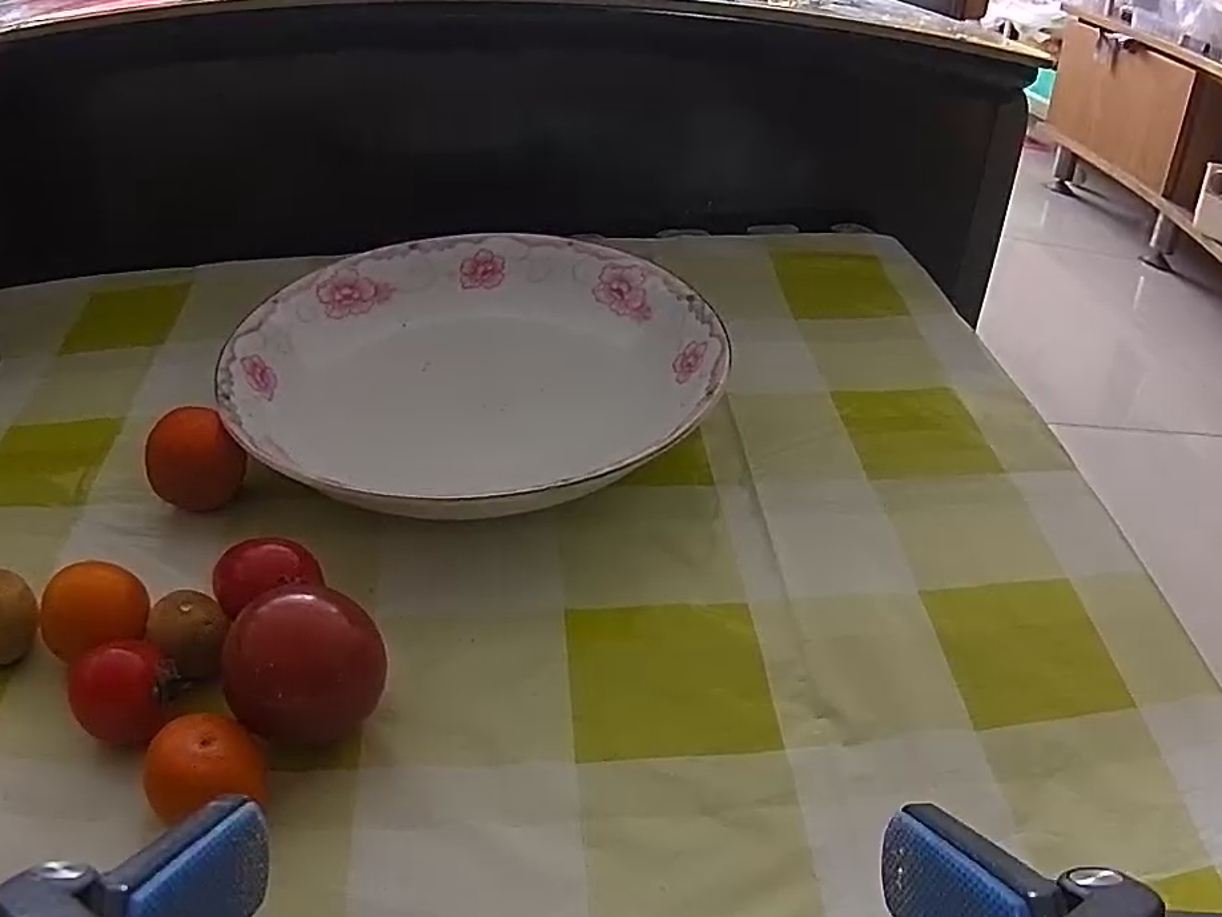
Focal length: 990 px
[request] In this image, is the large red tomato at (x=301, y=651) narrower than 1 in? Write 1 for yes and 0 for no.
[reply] 0
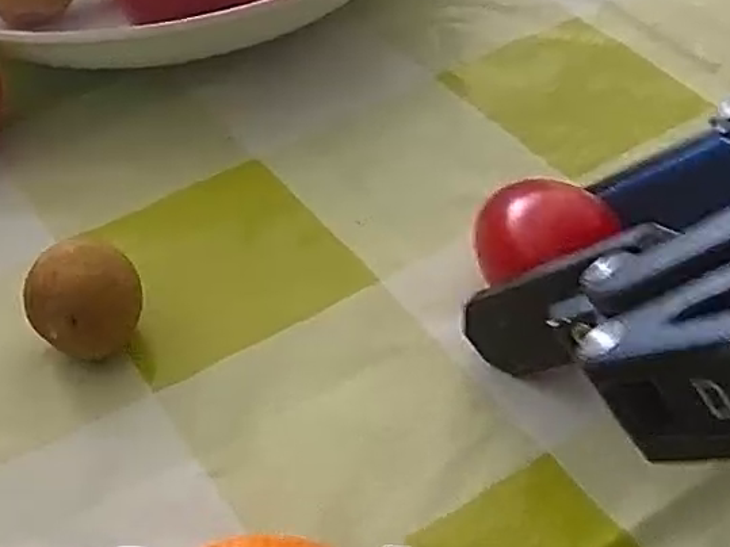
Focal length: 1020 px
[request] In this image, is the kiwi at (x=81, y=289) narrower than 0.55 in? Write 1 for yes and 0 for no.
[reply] 0
